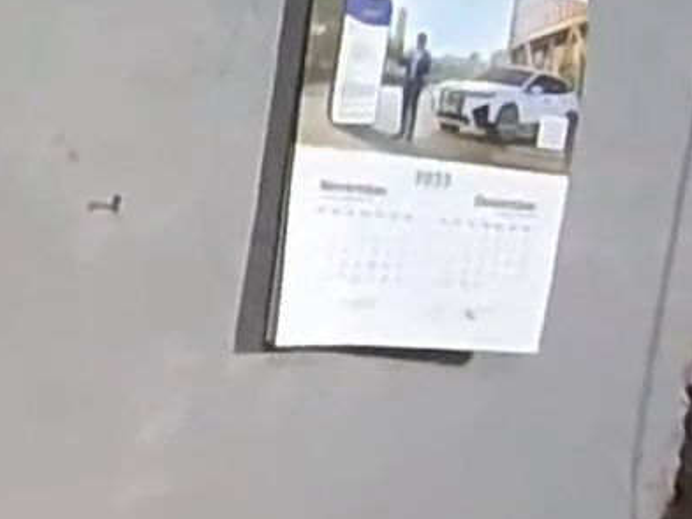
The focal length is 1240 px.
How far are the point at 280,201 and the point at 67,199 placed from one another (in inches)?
8.08

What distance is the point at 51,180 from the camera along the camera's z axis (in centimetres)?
102.2

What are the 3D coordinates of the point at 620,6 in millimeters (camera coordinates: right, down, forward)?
(317, -294, 1434)

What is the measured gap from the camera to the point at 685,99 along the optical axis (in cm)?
148.9

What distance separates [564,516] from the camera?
1.58 metres

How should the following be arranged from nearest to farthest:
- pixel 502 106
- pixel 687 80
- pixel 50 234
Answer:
pixel 50 234 < pixel 502 106 < pixel 687 80

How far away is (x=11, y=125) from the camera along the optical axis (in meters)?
0.99

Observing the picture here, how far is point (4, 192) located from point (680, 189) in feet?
2.80

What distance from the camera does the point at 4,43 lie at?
97.4 centimetres

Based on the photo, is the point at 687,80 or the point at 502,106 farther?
the point at 687,80

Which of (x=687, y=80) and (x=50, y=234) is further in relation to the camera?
(x=687, y=80)

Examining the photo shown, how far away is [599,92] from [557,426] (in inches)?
16.52

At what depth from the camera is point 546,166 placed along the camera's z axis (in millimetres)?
1223

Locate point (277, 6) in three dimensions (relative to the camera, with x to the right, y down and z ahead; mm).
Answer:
(-62, -230, 1111)

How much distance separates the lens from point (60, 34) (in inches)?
39.49

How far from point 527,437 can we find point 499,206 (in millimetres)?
467

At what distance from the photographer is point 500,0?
118.3 cm

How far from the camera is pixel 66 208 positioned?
103.5 centimetres

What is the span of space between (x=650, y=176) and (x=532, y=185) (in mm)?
334

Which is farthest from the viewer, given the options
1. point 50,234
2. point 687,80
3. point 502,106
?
point 687,80

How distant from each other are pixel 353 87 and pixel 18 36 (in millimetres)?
308

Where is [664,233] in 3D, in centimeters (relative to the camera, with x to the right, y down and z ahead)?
(38.9, -3.3, 152.6)
